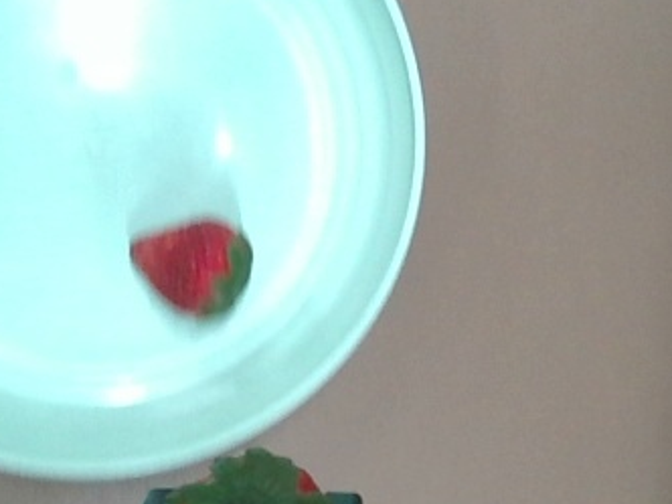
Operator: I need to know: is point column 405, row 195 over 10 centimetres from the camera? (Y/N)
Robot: Y
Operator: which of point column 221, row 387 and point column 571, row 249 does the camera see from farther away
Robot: point column 571, row 249
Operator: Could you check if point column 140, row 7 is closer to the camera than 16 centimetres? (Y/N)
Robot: N
